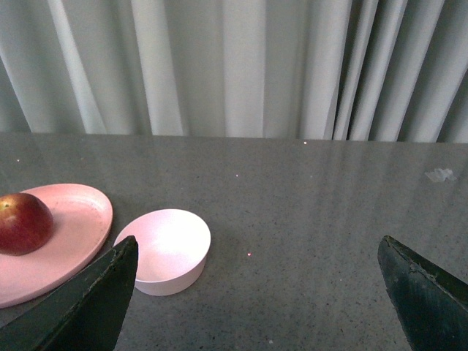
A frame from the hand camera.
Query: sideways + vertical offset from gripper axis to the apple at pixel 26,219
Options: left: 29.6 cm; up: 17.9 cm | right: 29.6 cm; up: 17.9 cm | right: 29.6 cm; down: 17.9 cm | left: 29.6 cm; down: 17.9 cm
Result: left: 29.6 cm; down: 17.9 cm
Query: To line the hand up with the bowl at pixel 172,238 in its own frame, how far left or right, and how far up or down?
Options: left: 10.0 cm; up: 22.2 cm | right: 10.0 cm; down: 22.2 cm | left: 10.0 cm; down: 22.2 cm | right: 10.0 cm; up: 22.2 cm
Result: left: 10.0 cm; down: 22.2 cm
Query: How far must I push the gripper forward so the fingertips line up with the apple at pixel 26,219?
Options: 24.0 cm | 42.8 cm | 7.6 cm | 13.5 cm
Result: 24.0 cm
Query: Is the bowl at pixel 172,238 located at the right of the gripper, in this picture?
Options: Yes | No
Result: No
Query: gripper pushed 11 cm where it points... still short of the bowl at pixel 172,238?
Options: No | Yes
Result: Yes
